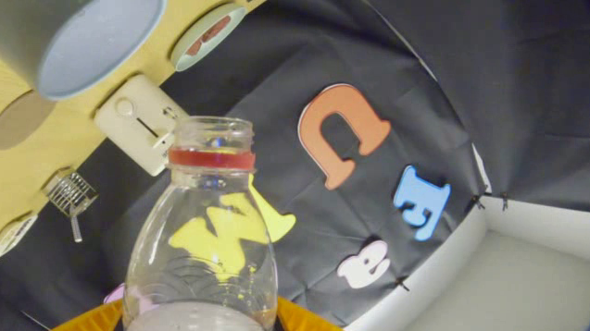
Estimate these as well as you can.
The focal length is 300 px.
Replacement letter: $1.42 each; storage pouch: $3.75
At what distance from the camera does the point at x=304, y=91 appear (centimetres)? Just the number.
91.2
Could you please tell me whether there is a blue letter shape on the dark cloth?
Yes, there is a blue letter shape lying on the dark cloth.
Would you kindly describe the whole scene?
A clear container with a red band around its neck stands close to the camera, in front of a wrinkled black cloth with colourful letter shapes on it. A pale yellow surface on the left holds several items, including a cream-coloured object with a slot and a small metal coil-like item. A white panel or box-like structure is visible at the lower right.
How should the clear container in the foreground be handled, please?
Please grip it gently around its body and keep it upright, since its top is open.
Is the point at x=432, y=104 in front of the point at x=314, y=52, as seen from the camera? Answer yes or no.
No
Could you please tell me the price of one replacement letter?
One replacement letter costs $1.42.
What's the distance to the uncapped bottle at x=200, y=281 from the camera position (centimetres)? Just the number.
9.1
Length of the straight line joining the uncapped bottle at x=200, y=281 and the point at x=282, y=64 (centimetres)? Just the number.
86.7
